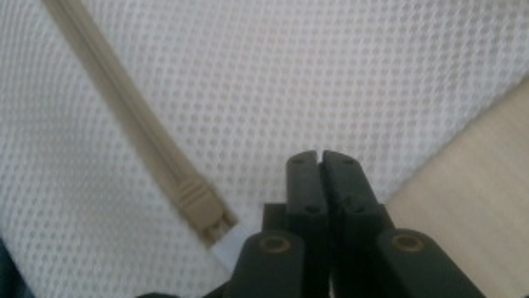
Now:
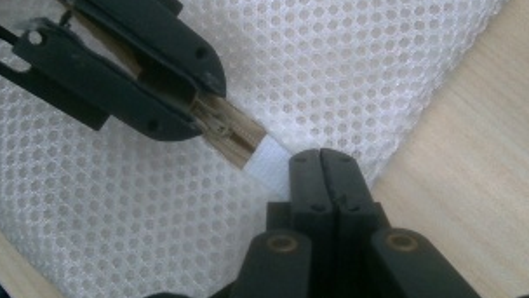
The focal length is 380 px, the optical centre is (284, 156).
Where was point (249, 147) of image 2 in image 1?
moved
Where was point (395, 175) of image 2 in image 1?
[410, 182]
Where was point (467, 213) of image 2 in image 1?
[470, 220]
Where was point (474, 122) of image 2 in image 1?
[482, 143]
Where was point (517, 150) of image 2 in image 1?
[518, 170]
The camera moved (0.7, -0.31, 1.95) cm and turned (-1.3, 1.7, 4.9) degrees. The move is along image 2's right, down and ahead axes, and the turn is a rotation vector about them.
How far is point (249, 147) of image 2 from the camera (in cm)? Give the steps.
Same point in image 1: it moved, so can't triangulate
Depth ≈ 10.9 cm
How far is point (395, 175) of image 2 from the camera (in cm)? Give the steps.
Same point in image 1: (410, 182)
Lens distortion: small
Without the rotation = (410, 182) rotated by (1.3, -1.7, -4.9) degrees = (399, 163)
Parallax in y = 163 − 175 = -12 px
Pixels from centre = 163 − 156 = 7 px
Depth = (focal length × move down − pixels from centre × move ahead) / parallax = (380 × (-0.31) − 7 × 1.95) / (-12) = (-117.8 − 13.65) / (-12) = -131.45 / (-12) = 11.0 cm
